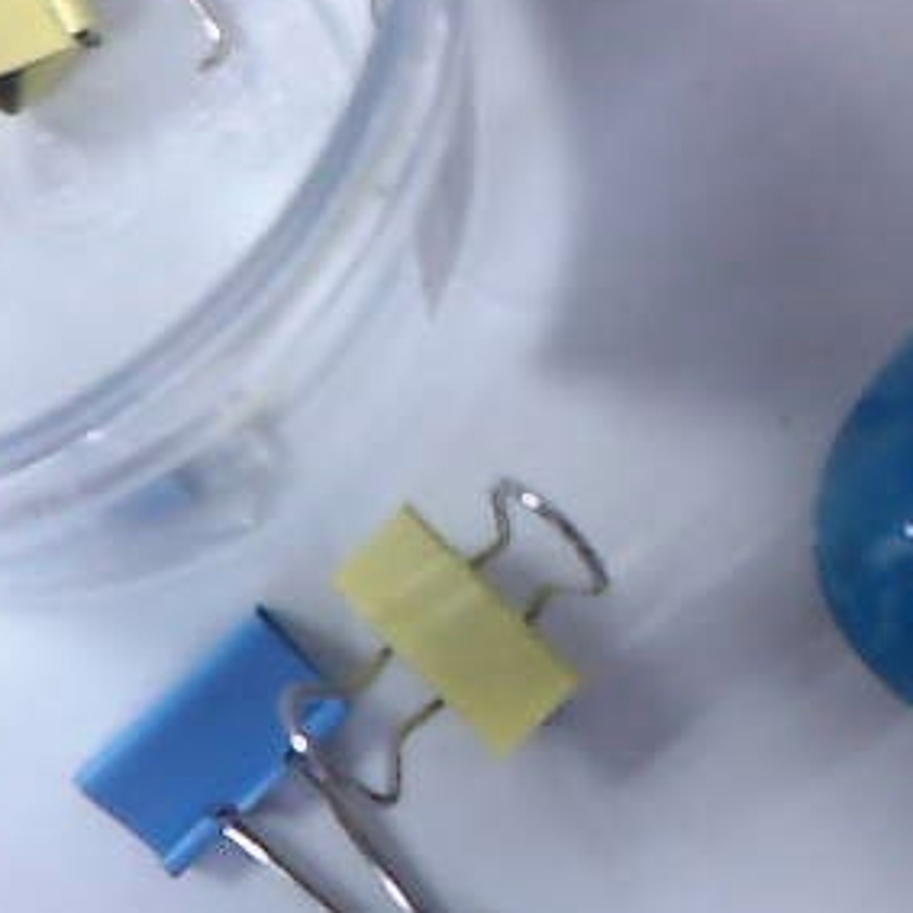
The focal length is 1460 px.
- What does the blue clip near <204, 756> measure across in m? Tell me briefly.
- About 0.014 m across.
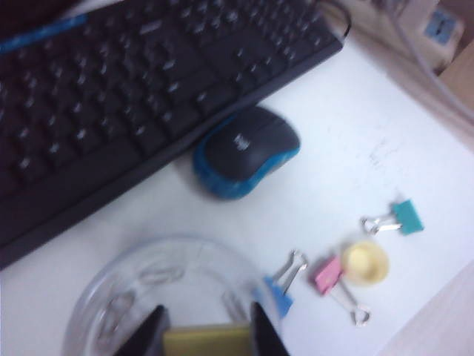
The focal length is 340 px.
- What does the mouse near <254, 141> measure across in m? Tell me briefly.
- About 0.054 m across.
